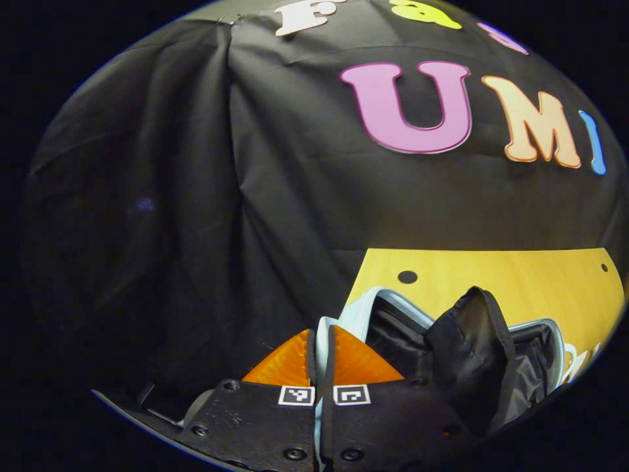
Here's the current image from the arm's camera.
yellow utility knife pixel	Not in this picture
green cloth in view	No
